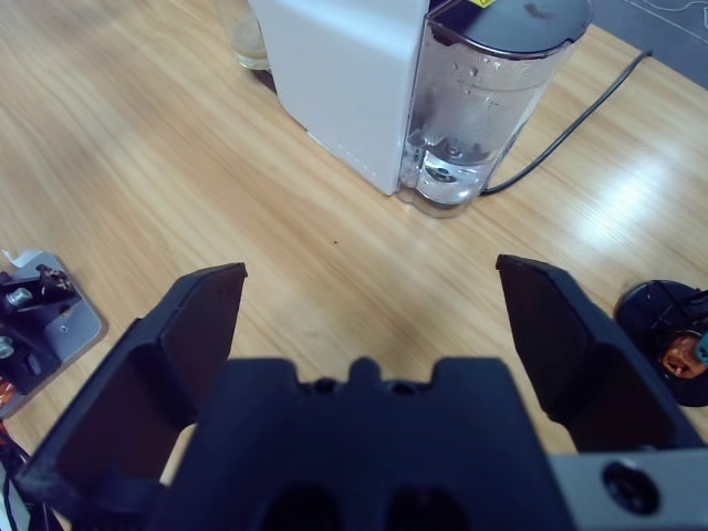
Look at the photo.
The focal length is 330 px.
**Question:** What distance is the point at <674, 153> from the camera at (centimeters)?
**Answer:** Roughly 36.4 cm

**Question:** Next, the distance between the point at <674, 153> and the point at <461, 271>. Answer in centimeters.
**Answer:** Roughly 30.1 cm

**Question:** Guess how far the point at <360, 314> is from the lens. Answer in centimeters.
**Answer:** Roughly 29.1 cm

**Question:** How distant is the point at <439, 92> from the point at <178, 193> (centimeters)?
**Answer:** Roughly 27.0 cm

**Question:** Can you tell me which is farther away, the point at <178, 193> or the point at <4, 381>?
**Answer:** The point at <178, 193>

